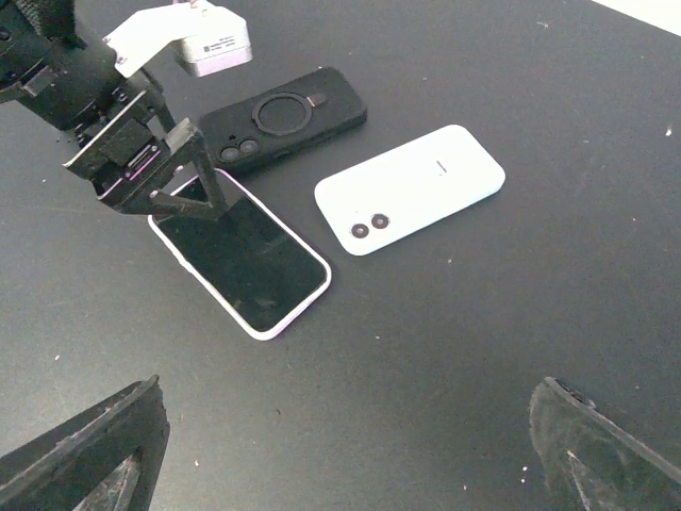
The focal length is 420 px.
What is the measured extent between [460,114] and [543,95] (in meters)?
0.087

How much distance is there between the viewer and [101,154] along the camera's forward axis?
0.226m

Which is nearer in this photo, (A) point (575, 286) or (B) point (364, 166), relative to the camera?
(A) point (575, 286)

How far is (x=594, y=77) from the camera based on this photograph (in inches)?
16.24

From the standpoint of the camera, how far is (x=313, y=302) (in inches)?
12.19

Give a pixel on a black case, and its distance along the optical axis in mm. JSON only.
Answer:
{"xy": [288, 116], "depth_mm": 385}

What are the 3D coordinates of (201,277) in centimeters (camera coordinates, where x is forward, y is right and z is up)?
(31.8, -10.3, -1.6)

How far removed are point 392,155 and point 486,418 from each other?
21.8 cm

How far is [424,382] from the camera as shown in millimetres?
280

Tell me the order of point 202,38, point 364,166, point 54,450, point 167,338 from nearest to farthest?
point 54,450
point 202,38
point 167,338
point 364,166

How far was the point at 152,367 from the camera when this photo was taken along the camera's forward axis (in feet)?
0.955

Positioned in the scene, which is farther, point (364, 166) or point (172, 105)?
point (172, 105)

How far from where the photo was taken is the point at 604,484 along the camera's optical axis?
7.1 cm

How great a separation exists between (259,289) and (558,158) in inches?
11.10

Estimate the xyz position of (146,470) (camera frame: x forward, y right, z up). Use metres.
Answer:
(0.085, -0.039, -0.044)

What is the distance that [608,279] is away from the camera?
310 mm

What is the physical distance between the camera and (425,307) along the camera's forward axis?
305 millimetres

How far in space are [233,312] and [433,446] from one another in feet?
0.535
